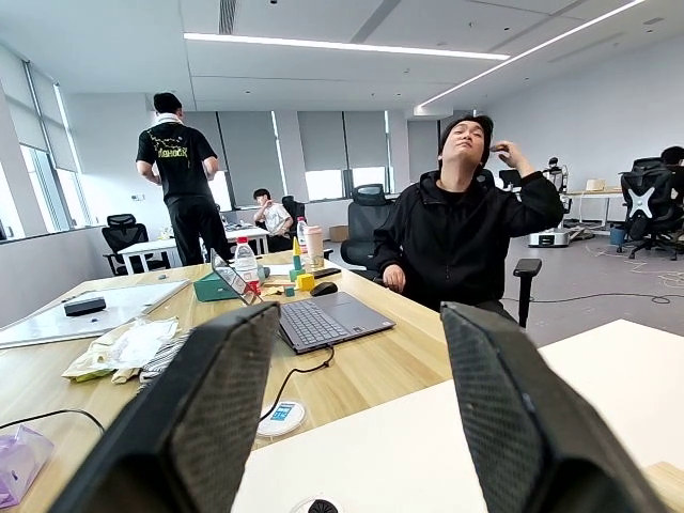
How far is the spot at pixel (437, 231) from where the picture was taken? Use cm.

I'd estimate 122.0 cm.

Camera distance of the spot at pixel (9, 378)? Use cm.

About 68.3 cm.

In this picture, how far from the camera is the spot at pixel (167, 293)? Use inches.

47.6 in, roughly.

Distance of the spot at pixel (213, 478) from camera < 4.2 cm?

No.

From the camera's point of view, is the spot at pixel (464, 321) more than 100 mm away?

No.

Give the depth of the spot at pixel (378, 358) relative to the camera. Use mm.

Depth: 623 mm.

